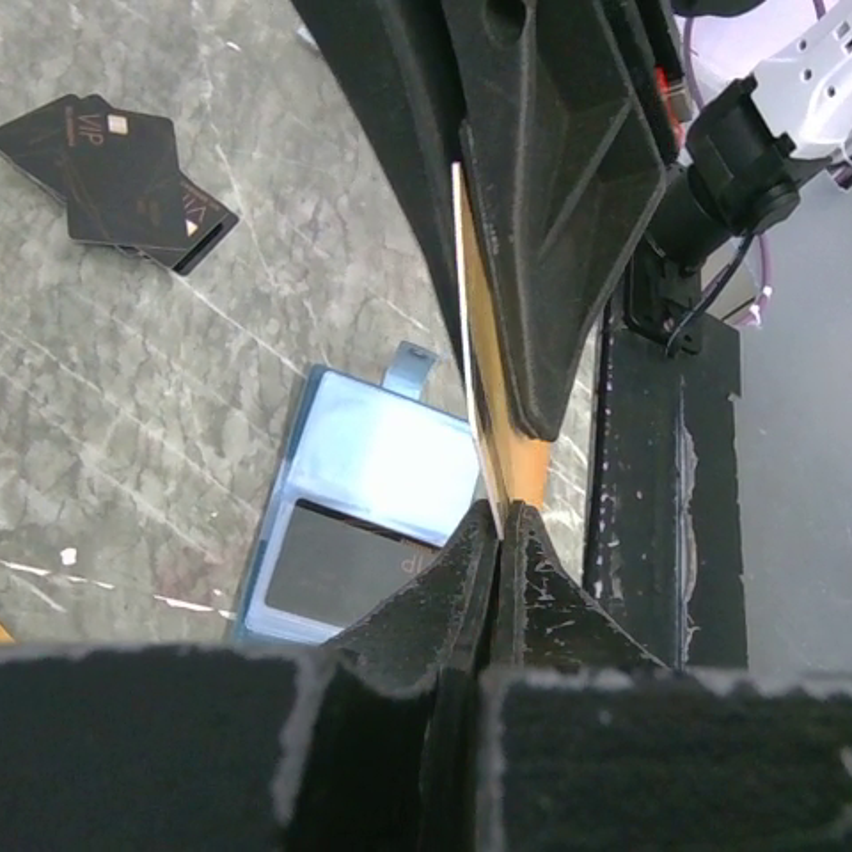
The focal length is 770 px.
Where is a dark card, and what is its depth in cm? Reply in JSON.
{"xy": [121, 178], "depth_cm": 38.9}
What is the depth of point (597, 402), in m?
0.520
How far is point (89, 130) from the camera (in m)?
0.390
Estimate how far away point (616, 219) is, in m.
0.185
